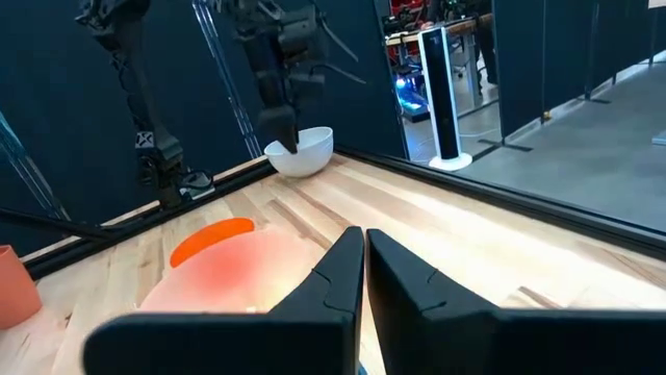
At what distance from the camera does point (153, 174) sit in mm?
669

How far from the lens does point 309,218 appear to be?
54.3 cm

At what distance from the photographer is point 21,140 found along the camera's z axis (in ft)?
4.250

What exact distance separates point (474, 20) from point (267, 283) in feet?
12.206

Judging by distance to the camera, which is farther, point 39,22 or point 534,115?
point 534,115

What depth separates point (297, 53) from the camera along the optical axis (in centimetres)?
53.3

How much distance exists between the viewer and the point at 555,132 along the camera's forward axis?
246.1 cm

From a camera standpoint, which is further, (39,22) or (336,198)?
(39,22)

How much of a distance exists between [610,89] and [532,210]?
351.7 cm

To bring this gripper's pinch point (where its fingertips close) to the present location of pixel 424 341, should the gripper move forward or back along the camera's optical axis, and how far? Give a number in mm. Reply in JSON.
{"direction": "back", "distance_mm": 51}

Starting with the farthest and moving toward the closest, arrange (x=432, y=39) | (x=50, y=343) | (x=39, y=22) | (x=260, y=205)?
(x=432, y=39)
(x=39, y=22)
(x=260, y=205)
(x=50, y=343)

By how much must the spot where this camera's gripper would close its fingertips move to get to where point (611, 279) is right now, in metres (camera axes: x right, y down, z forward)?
(0.229, 0.059, 0.176)

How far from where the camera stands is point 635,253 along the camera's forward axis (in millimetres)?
302

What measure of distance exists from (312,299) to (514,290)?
303mm

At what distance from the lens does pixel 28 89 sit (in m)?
1.271

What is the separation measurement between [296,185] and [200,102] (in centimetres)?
109.4

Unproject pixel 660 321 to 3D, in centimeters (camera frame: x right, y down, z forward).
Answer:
(3.5, 1.4, 3.5)

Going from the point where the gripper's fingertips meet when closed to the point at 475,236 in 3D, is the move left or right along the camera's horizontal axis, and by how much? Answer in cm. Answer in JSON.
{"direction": "right", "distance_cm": 15.4}

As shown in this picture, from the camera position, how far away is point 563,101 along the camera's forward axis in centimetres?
282.2

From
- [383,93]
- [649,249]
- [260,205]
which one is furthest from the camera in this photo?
[383,93]

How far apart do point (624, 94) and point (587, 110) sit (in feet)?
1.366

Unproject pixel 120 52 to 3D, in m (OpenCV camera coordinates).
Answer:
(-0.367, -0.236, 0.580)

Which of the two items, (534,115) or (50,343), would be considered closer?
(50,343)

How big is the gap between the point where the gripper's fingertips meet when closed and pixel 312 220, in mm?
426

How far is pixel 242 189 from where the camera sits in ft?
2.492

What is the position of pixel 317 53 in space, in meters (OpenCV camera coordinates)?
(-0.022, -0.215, 0.536)

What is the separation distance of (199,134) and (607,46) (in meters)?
3.413
